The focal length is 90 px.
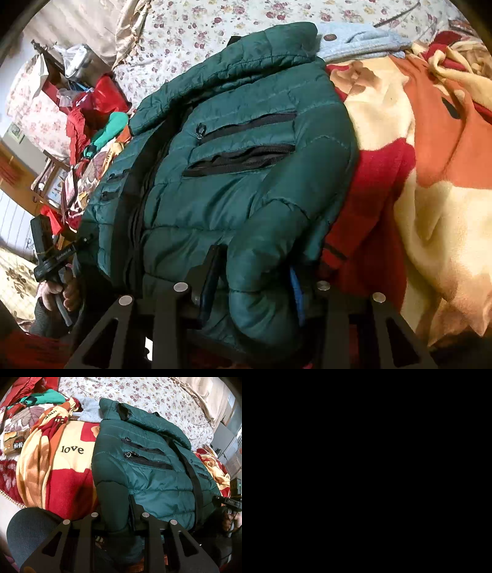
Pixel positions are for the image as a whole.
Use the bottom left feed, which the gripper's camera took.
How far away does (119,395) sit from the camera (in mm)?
410

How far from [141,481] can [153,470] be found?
3.6 cm

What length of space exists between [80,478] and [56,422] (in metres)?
0.219

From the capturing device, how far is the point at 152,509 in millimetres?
119

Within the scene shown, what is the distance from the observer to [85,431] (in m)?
0.224

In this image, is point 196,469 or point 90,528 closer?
point 90,528

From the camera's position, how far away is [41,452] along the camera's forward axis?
12.9 cm

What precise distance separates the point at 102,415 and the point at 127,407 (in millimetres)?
145

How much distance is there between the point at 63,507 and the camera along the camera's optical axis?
0.394 feet

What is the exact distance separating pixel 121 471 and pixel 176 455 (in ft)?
0.647

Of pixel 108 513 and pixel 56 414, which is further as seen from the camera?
pixel 56 414

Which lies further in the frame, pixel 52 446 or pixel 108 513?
pixel 52 446

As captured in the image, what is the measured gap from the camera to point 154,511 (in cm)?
11.8

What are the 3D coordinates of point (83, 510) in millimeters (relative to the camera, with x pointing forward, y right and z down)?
(130, -56, 53)

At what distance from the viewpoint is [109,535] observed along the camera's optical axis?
6.9 centimetres

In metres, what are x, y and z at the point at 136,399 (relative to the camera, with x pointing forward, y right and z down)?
(0.427, 0.104, -0.474)

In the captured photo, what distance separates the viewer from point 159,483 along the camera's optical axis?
13.8 centimetres
